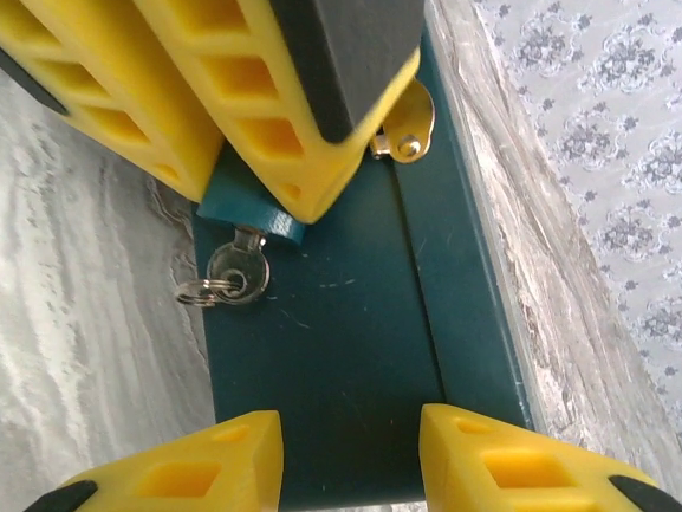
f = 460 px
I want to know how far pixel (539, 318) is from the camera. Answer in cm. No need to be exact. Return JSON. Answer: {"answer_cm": 38}
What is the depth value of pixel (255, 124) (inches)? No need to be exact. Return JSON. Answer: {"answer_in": 3}
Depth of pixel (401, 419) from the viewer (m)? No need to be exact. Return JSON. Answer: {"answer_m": 0.10}
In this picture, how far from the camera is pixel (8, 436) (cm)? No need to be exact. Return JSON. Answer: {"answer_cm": 13}
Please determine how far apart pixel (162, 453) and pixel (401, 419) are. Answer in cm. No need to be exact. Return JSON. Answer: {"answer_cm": 5}
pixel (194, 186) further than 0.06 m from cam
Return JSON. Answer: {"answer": true}
